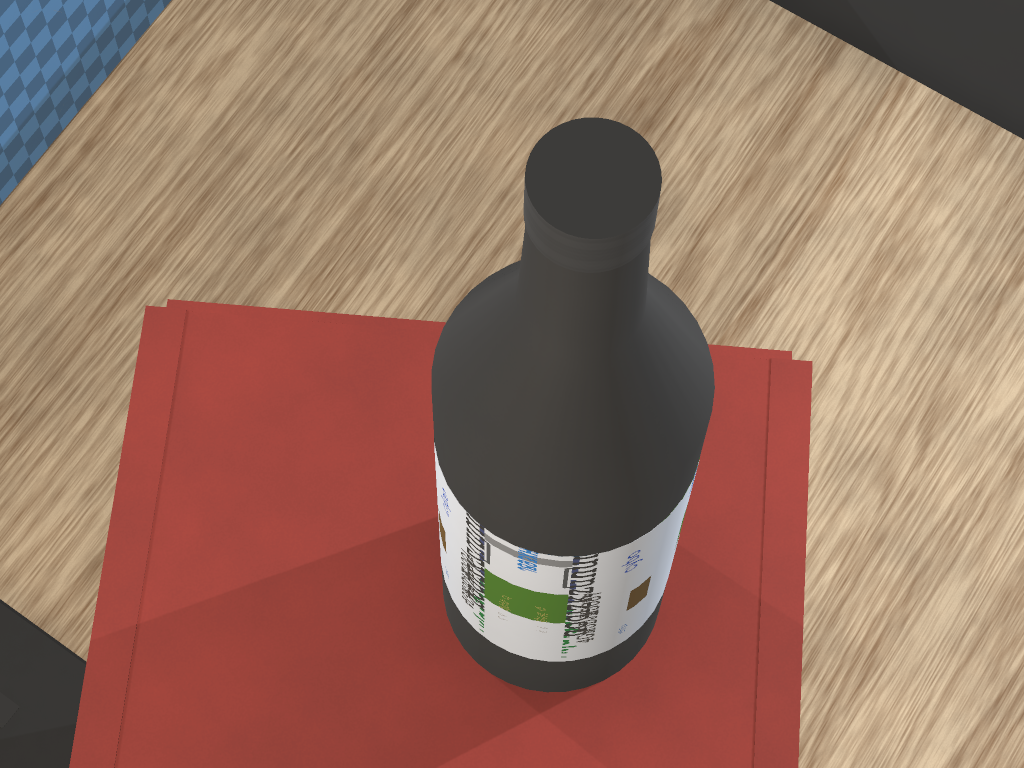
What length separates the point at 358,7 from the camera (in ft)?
4.875

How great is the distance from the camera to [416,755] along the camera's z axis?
28.61 inches

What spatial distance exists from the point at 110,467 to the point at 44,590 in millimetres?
88

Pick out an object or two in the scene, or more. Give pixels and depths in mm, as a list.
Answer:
- bottle (568,423): 540 mm

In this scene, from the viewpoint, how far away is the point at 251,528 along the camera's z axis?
0.757 meters

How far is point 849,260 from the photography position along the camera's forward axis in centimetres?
141.7

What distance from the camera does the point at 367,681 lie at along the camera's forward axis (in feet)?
2.415

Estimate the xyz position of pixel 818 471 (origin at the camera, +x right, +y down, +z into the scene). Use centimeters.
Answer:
(19.3, 5.5, 136.0)

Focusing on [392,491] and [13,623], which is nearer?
[392,491]

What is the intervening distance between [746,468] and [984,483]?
629 mm

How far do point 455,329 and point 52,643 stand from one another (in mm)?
793

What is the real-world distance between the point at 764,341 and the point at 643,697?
682 millimetres

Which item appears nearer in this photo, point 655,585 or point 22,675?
point 655,585

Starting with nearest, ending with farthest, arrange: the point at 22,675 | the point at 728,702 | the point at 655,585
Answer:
the point at 655,585 < the point at 728,702 < the point at 22,675

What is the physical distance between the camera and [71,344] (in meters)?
1.387

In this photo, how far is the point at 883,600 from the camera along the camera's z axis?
132.8 cm

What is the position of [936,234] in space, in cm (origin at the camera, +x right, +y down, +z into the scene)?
(28.0, -9.9, 142.5)

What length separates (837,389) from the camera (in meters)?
1.382
